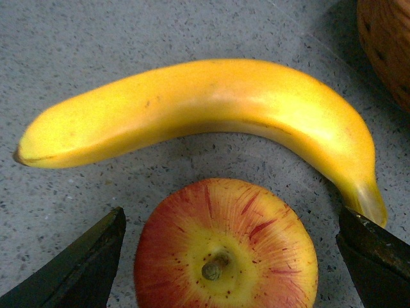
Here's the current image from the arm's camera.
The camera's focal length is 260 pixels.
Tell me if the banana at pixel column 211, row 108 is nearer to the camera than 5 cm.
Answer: No.
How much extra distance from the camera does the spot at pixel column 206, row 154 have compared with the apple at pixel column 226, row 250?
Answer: 7.0 cm.
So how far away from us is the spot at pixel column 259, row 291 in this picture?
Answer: 7.9 cm.
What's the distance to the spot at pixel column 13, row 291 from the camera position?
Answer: 6.0 cm.
